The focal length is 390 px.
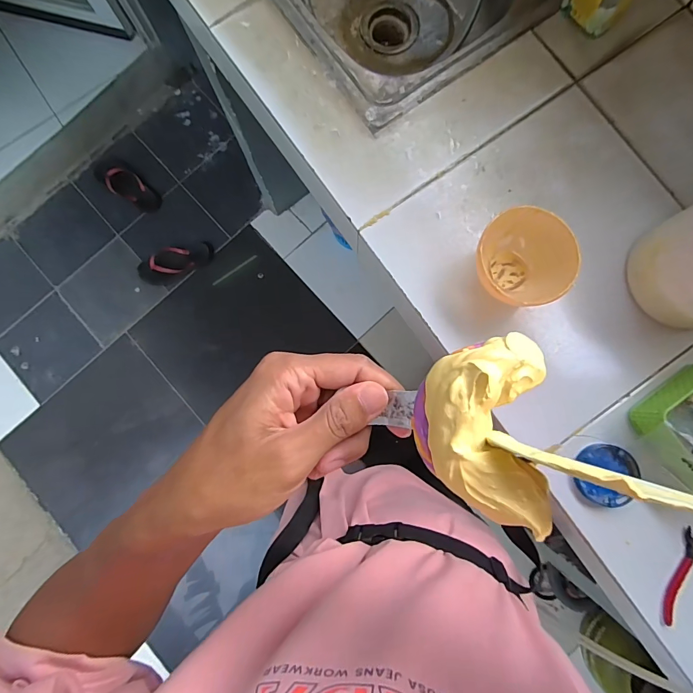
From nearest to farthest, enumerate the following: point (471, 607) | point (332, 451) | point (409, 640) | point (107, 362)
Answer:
point (332, 451), point (409, 640), point (471, 607), point (107, 362)

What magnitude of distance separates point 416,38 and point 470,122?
284mm

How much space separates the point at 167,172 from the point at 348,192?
1.15 metres

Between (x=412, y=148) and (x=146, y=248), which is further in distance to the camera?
(x=146, y=248)

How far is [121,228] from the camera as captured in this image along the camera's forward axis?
142.9 cm

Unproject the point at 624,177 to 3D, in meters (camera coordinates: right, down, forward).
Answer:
(0.400, -0.243, 0.565)

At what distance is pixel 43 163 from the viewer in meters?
1.39

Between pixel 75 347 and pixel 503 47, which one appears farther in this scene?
pixel 75 347

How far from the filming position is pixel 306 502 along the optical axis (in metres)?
0.47

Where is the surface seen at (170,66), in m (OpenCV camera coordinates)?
(-0.642, -1.021, 1.434)

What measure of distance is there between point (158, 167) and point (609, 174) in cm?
142.2

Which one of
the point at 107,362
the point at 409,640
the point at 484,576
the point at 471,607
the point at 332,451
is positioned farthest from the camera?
the point at 107,362

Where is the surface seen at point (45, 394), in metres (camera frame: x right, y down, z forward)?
(-1.053, 0.169, 1.372)

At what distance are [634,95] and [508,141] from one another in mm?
202

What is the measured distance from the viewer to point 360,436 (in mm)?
201

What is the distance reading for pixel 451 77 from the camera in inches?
23.26

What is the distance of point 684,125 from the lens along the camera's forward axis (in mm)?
576

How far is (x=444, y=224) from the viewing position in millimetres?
564

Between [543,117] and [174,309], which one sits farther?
[174,309]

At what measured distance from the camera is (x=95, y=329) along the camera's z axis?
54.59 inches

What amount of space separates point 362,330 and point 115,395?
913 mm

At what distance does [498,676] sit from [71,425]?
154.5 centimetres

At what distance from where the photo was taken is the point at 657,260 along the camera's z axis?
487mm
